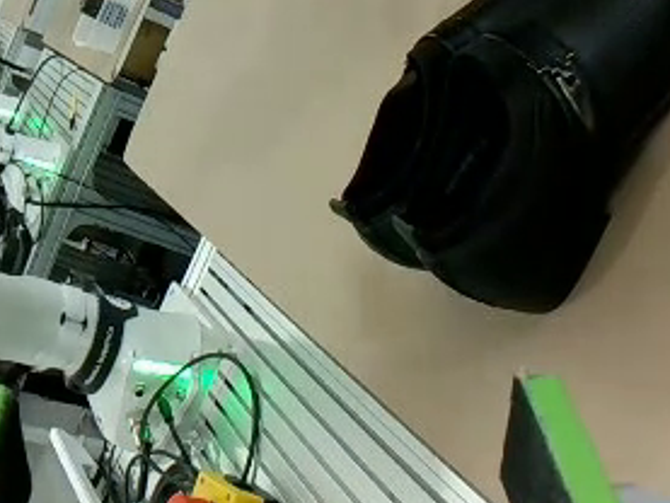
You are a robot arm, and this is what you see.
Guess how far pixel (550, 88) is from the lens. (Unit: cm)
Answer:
Approximately 43.4 cm.
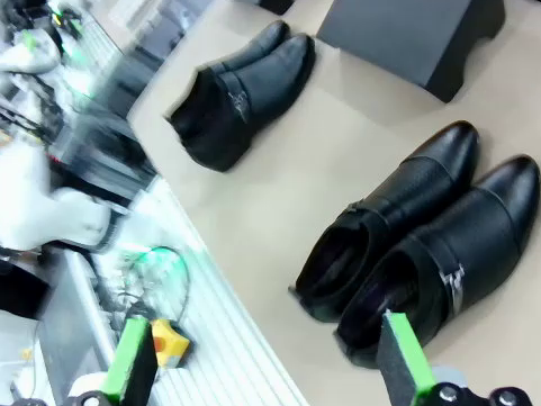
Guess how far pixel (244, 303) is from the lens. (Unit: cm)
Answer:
Approximately 55.6 cm.
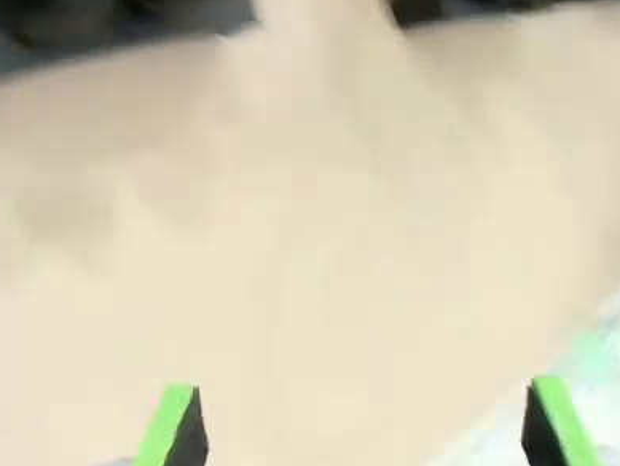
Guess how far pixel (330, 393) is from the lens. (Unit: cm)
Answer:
Approximately 43.4 cm.
